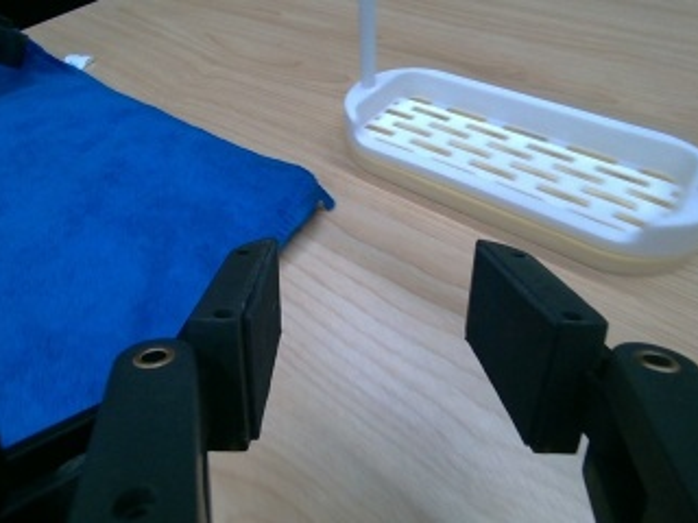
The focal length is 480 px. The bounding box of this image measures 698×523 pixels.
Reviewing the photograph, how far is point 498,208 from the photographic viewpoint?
20.1 cm

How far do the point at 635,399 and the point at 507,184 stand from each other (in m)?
0.156

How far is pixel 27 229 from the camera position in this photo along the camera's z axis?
21.8 centimetres

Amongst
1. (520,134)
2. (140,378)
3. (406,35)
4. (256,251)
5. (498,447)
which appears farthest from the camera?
(406,35)

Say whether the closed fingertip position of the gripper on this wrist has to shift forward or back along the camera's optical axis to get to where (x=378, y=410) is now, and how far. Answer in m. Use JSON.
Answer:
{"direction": "forward", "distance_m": 0.041}

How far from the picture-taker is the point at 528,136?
23.0cm

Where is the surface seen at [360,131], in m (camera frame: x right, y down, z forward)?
(0.006, -0.063, 0.229)

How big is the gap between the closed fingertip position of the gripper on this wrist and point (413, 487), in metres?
0.065

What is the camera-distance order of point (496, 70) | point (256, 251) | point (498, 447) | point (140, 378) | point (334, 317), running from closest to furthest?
point (140, 378), point (256, 251), point (498, 447), point (334, 317), point (496, 70)

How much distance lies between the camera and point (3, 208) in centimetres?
23.0

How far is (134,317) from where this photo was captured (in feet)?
0.592

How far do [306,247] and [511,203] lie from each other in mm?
87

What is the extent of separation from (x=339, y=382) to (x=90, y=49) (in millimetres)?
346

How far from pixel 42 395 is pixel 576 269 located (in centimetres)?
20.3

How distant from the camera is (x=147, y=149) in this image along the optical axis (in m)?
0.254

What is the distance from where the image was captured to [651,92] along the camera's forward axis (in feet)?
0.901

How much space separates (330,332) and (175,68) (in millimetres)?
249

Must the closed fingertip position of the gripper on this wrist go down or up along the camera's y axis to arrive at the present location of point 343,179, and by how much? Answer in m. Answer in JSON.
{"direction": "up", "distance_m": 0.047}

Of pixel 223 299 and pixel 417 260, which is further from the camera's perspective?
pixel 417 260

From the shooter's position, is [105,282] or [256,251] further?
[105,282]

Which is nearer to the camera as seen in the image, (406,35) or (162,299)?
(162,299)

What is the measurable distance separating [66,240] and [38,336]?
0.052 metres

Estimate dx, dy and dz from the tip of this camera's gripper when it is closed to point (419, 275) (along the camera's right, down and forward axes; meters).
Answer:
(0.022, -0.001, 0.078)

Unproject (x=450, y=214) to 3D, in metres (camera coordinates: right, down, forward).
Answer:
(0.045, -0.021, 0.213)

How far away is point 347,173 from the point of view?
0.778ft

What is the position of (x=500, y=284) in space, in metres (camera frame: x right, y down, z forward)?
(0.029, 0.004, 0.091)

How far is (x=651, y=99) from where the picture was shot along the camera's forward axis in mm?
270
